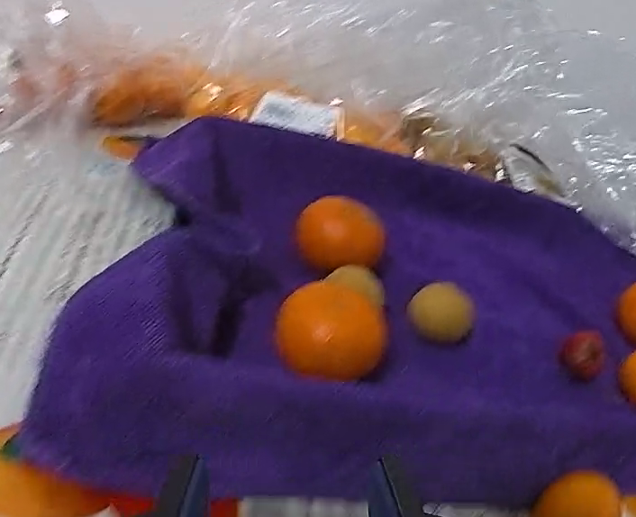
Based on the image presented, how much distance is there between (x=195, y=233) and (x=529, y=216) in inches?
9.64

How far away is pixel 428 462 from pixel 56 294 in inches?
6.13

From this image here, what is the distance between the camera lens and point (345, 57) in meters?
0.416

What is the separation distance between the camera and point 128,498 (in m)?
0.142

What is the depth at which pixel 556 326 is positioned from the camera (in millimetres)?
287

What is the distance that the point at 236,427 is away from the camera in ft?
0.487

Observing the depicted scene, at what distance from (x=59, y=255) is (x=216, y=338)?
92mm

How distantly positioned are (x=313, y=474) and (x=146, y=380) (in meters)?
0.058

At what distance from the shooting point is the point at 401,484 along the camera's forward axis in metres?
0.103

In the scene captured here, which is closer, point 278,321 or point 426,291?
point 278,321

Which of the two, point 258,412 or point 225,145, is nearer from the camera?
point 258,412

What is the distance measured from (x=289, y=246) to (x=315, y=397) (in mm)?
132

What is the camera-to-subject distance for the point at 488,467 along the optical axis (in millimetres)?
169

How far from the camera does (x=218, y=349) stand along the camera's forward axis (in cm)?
19.4

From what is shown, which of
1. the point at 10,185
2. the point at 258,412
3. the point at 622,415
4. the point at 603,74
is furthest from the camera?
the point at 603,74

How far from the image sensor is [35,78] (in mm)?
279

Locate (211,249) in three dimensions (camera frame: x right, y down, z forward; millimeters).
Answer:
(-40, -4, 209)

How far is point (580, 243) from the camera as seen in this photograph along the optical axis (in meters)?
0.359

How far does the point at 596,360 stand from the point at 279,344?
158 mm

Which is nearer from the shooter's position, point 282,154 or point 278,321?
point 278,321

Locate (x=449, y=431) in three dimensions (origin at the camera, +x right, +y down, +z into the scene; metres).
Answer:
(0.041, 0.053, 0.162)

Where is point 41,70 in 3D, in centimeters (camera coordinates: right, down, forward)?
(-15.7, -11.4, 28.2)

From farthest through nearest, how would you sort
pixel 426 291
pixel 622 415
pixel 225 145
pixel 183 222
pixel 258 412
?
pixel 225 145 → pixel 426 291 → pixel 183 222 → pixel 622 415 → pixel 258 412
